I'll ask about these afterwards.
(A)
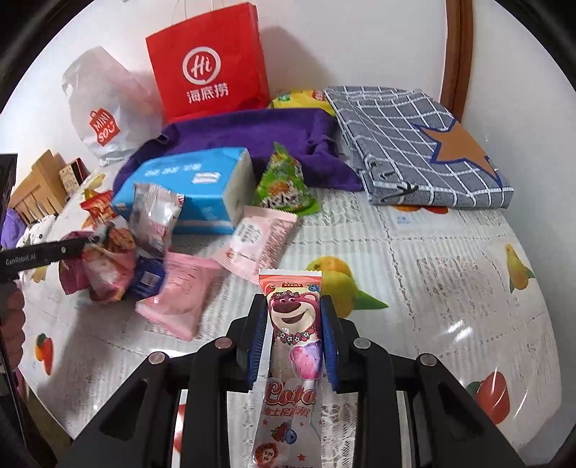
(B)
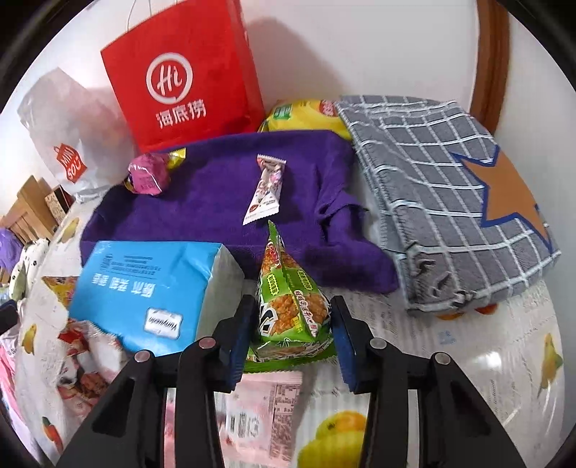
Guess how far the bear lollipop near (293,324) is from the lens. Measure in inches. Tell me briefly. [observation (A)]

Close to 3.9 in.

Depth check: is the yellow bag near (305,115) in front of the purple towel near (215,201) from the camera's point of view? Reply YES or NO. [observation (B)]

NO

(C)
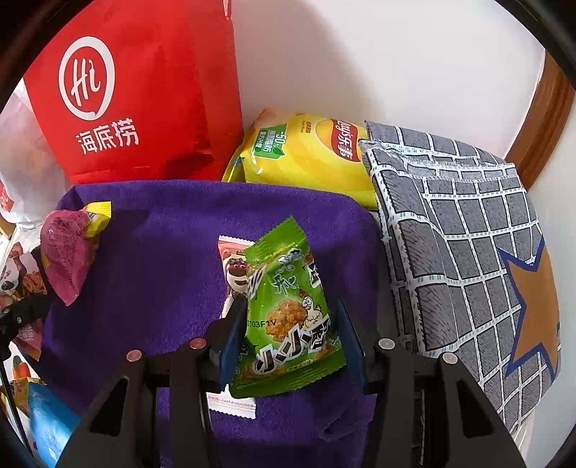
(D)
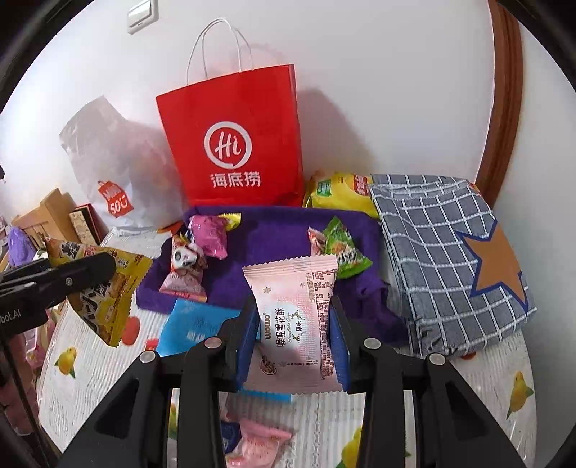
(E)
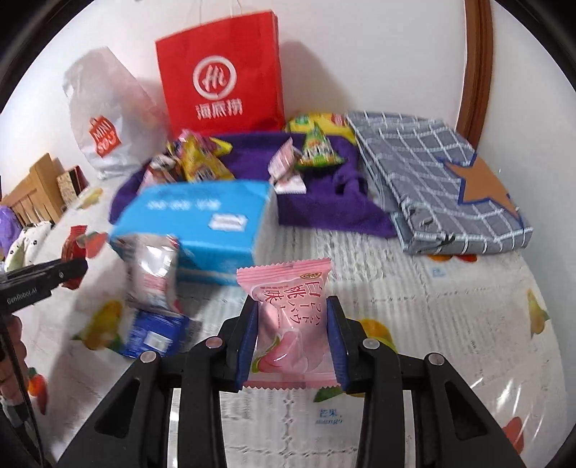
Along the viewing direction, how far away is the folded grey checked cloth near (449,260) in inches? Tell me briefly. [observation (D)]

11.2 in from the camera.

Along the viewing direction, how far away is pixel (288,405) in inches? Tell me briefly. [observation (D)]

Looks like 7.7 in.

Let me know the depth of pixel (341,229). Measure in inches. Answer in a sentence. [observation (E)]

It's 9.2 in away.

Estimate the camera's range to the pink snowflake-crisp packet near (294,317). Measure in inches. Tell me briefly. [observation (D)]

Roughly 4.1 in from the viewpoint.

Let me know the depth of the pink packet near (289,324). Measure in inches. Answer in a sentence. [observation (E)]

I'd say 4.0 in.

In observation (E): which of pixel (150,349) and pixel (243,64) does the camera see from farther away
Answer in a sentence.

Pixel (243,64) is further.

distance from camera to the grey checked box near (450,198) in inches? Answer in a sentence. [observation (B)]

It's 7.5 in away.

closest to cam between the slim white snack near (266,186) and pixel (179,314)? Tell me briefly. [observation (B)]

pixel (179,314)

